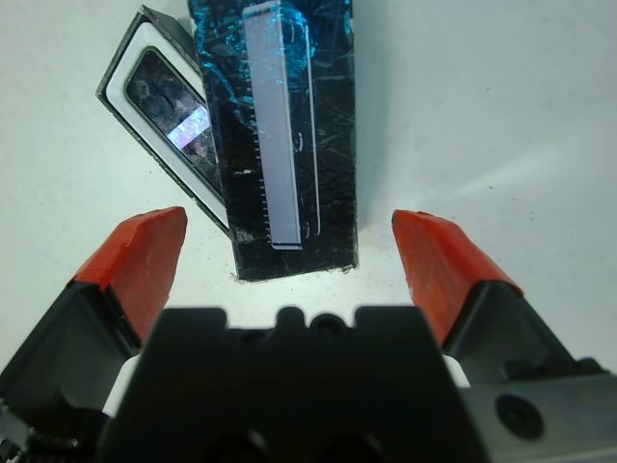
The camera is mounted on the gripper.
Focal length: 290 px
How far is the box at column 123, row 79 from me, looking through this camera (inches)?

5.2 in.

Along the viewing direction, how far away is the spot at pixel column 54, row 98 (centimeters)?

17.3 cm.

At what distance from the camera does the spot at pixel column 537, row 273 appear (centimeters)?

13.2 cm.

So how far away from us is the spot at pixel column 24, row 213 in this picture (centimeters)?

21.7 cm.

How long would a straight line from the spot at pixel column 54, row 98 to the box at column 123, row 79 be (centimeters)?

7.9 cm.

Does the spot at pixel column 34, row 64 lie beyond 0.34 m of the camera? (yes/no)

No.

